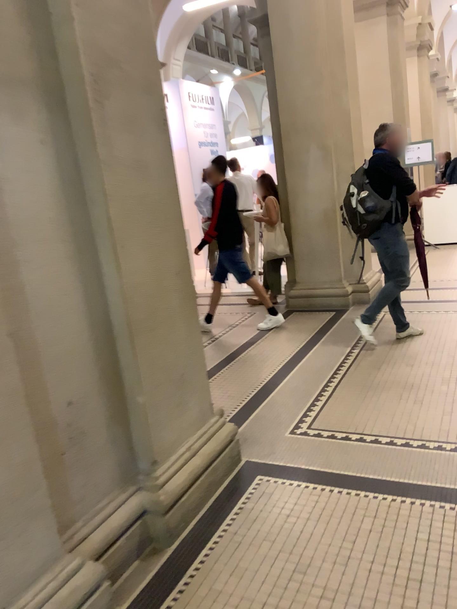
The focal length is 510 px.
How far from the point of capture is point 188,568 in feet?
6.57

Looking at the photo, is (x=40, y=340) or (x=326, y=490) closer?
(x=40, y=340)

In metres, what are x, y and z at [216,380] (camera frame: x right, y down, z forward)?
(-0.10, 0.60, 3.91)

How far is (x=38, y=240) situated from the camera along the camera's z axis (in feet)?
5.87

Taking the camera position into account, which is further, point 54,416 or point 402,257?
point 402,257

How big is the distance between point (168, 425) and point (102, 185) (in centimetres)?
111

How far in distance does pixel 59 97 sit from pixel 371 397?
8.25ft

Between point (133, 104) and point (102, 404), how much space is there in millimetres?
1254

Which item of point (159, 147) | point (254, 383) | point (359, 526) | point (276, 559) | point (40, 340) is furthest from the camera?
point (254, 383)

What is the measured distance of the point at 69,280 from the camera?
192 cm

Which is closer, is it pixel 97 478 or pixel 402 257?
pixel 97 478

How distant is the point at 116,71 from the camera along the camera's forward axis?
6.70ft

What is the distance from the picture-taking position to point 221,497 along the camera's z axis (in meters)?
2.44

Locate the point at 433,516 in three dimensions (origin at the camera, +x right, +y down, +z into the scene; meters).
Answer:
(0.85, 0.89, 2.12)

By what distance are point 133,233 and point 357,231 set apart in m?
2.45

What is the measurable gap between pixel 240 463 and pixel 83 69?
201 centimetres

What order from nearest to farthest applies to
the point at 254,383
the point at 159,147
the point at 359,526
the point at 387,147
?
the point at 359,526 → the point at 159,147 → the point at 254,383 → the point at 387,147

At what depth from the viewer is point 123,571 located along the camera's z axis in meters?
2.01

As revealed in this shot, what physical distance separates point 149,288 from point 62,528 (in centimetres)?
100

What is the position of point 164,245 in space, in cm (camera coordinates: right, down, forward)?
(-30, -26, 233)

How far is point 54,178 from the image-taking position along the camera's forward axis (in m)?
1.86

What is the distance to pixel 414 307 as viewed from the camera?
4.98 meters

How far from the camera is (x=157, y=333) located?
7.44 feet
